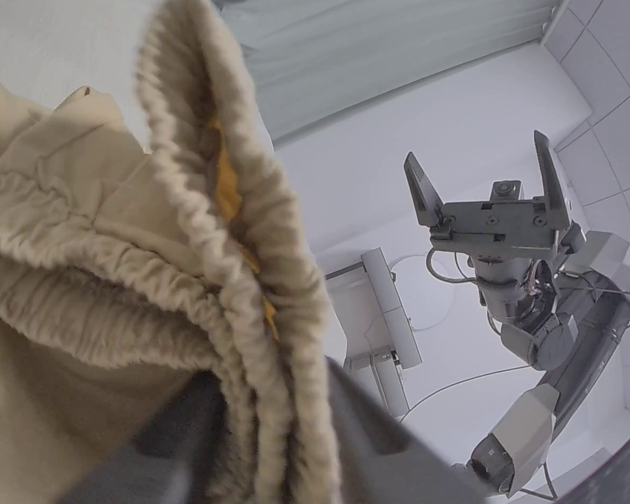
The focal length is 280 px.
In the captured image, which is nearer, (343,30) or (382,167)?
(343,30)

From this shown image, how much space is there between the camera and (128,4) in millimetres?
238

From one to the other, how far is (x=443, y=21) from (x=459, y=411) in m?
3.000

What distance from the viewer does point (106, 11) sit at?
7.37 inches

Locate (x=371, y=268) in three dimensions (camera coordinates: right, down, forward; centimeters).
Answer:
(46.7, 13.5, 231.5)

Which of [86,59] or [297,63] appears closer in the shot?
[86,59]

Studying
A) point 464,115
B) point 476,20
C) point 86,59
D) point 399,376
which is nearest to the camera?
point 86,59

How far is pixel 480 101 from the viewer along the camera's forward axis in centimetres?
180.3

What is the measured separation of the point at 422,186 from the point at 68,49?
32.3 cm

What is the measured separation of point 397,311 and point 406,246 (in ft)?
1.975

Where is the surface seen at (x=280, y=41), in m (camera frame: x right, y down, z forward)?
(-0.138, -1.035, 1.126)

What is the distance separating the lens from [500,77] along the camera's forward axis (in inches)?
69.74

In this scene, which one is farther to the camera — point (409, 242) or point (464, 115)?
point (409, 242)

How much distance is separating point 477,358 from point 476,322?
340 millimetres

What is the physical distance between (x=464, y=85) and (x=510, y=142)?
1.822ft

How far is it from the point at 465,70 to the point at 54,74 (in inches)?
99.91

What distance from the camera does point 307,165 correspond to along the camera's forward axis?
6.532 ft

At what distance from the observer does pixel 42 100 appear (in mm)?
108

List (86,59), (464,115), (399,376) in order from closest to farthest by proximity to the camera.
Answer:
(86,59) < (464,115) < (399,376)

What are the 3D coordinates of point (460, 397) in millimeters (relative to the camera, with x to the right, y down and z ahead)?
(1298, 1288, 2232)

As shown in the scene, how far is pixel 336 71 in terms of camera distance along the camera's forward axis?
1.465 metres

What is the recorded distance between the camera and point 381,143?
1.922 meters

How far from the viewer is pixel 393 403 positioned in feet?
7.230
